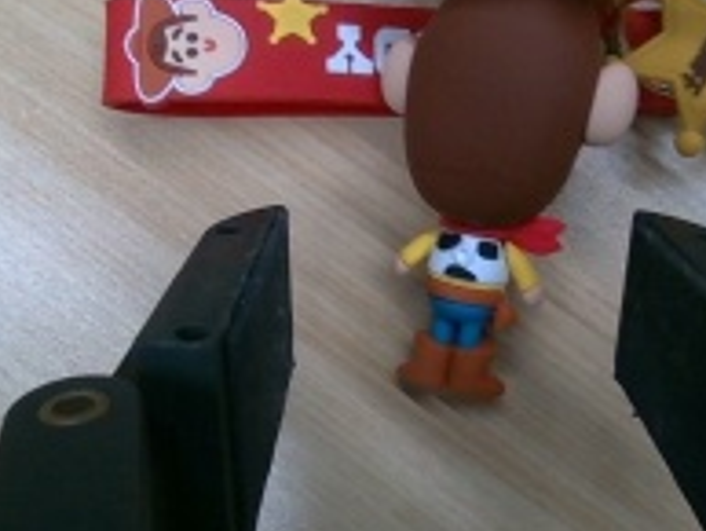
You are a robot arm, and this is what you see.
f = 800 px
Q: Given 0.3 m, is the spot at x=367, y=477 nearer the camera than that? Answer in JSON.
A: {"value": true}
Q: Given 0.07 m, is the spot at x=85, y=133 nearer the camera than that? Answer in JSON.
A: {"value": false}
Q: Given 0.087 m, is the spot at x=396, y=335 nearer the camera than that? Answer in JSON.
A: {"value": false}
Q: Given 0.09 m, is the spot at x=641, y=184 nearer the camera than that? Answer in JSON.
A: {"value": false}
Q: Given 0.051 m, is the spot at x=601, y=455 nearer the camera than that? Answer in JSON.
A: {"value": false}
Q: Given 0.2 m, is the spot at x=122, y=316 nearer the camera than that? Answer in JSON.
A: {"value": true}
